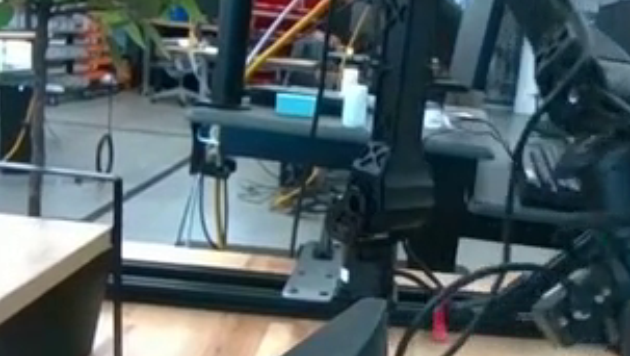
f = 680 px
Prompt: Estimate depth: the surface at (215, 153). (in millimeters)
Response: Its depth is about 1097 mm.

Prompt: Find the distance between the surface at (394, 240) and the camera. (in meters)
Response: It's roughly 0.688 m from the lens.

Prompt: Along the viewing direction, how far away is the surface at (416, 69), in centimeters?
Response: The depth is 63.3 cm.

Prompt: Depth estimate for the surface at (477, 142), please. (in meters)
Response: Roughly 1.005 m from the viewpoint.

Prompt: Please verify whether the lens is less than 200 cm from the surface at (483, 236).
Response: yes

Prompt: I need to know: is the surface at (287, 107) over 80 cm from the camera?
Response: yes

